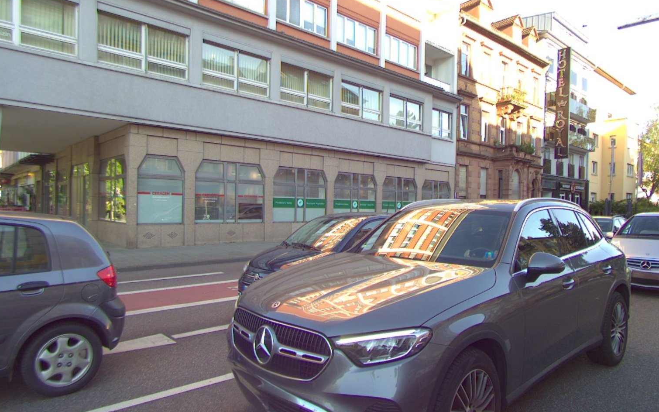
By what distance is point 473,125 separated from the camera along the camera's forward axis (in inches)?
1120

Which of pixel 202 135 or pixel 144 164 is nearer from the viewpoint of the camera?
pixel 144 164

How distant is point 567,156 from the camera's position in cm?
3917

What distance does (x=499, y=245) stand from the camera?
11.0 feet

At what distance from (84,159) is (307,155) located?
9332 mm

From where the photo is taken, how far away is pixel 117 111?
13459 millimetres

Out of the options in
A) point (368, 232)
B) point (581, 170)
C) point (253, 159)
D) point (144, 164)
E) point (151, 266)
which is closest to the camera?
point (368, 232)

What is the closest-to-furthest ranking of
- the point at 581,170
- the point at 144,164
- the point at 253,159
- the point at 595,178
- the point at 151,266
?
the point at 151,266, the point at 144,164, the point at 253,159, the point at 581,170, the point at 595,178

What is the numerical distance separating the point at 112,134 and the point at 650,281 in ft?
52.1

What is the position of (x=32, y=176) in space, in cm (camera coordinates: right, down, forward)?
(-2064, -199, 2996)

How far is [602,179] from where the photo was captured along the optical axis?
45.5 m

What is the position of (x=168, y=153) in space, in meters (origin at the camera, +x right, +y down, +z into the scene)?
(-5.57, -1.73, 14.96)

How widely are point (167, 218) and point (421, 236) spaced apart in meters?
12.2

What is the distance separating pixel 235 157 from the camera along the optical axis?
54.7 ft

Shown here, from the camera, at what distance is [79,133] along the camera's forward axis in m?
16.6

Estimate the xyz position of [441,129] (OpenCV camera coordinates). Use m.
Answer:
(6.64, -4.37, 25.91)

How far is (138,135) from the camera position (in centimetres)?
1420

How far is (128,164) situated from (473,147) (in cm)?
2150

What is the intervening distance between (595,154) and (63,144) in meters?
45.9

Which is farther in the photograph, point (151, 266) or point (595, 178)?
point (595, 178)

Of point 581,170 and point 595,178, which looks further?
point 595,178

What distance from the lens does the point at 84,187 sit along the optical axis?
18.3 metres

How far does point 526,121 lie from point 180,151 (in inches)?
1092
